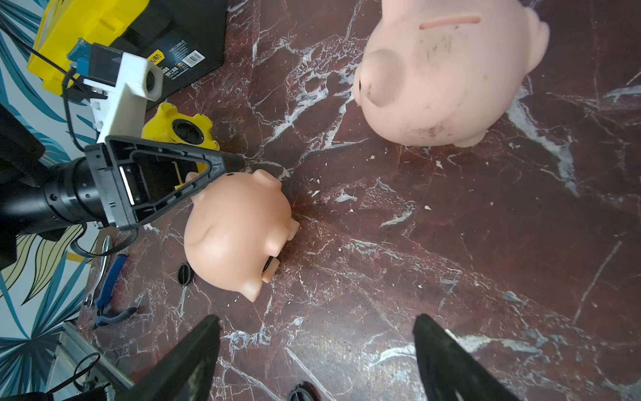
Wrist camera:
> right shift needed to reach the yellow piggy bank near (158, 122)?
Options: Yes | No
No
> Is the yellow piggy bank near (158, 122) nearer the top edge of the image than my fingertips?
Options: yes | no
yes
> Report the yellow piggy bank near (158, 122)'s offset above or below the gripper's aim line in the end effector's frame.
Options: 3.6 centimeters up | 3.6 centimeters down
3.6 centimeters up
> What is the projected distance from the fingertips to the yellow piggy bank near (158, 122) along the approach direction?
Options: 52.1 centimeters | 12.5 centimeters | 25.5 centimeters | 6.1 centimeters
25.5 centimeters
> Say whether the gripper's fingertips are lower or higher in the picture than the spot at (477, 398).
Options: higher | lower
higher
